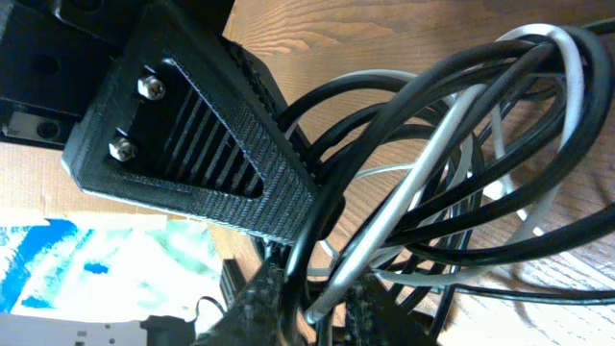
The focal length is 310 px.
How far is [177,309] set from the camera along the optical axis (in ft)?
3.298

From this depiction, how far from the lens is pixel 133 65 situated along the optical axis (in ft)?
0.283

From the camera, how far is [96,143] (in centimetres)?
9.0

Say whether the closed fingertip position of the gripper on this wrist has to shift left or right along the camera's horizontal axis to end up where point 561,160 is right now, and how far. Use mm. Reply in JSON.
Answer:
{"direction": "right", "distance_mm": 70}

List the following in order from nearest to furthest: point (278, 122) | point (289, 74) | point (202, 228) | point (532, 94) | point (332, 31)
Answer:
point (278, 122) → point (532, 94) → point (332, 31) → point (289, 74) → point (202, 228)

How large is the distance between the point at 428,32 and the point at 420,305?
19.0 centimetres

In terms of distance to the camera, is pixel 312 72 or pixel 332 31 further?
pixel 312 72

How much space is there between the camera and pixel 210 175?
3.45 inches

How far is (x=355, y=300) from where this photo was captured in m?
0.073

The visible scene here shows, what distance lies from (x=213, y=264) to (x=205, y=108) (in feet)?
3.388

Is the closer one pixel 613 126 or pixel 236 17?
pixel 613 126

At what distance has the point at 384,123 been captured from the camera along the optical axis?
8.4cm

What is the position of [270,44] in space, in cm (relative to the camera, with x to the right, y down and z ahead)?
(-5.8, -21.6, 53.1)

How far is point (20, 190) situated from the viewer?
2.451ft

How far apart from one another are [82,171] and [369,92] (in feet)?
0.767

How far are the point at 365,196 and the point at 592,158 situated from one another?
0.156 meters

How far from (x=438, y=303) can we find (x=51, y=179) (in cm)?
91.1

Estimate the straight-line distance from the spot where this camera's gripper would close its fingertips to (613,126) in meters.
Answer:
0.144

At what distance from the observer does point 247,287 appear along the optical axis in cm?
7.2

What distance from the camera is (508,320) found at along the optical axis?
157mm

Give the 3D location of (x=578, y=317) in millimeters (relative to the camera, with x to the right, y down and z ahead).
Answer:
(118, 63, 133)

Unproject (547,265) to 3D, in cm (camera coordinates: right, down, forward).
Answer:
(11.4, 4.4, 14.5)

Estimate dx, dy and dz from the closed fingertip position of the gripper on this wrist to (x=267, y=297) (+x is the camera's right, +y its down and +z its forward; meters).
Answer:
(-0.008, -0.007, -0.026)

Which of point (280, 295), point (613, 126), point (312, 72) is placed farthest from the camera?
point (312, 72)

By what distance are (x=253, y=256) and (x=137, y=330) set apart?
0.199 metres

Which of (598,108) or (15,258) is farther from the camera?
(15,258)

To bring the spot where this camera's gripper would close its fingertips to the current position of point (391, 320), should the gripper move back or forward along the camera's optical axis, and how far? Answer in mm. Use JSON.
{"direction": "back", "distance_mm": 37}
